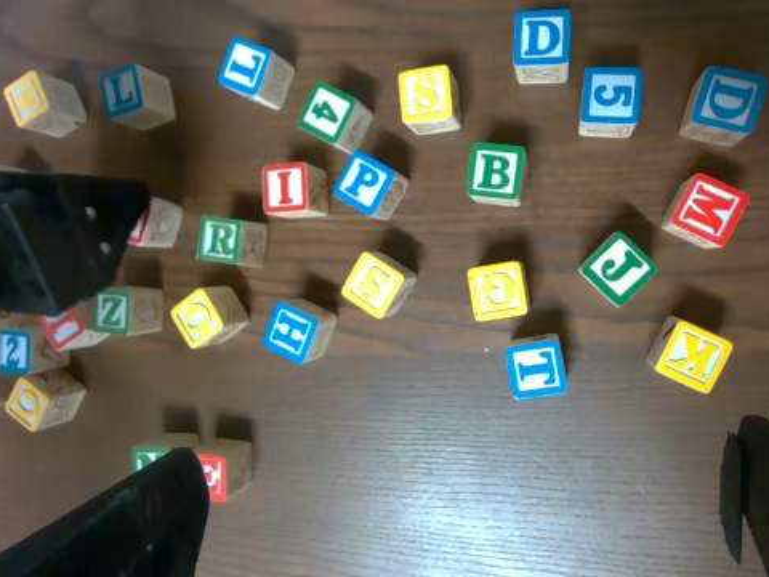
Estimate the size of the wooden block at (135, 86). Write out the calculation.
Real size ≈ 4.2 cm
Edge pixels: (131, 64), (144, 128)
Size in the image = √((144 - 131)² + (128 - 64)²) = 65 px
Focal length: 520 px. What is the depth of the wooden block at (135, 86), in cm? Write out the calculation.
Distance from the camera = focal length × real size / size in the image = 520 × 4.2 / 65 = 33.6 cm
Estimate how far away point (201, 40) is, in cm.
35.9
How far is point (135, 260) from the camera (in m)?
0.375
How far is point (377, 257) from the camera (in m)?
0.308
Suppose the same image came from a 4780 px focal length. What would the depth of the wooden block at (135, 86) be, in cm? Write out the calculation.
Distance from the camera = focal length × real size / size in the image = 4780 × 4.2 / 65 = 308.9 cm
